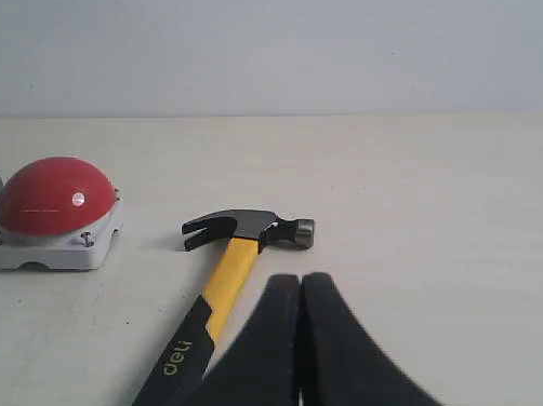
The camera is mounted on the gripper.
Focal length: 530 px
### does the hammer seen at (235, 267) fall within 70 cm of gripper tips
Yes

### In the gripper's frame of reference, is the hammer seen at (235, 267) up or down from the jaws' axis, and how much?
Down 14.0 cm

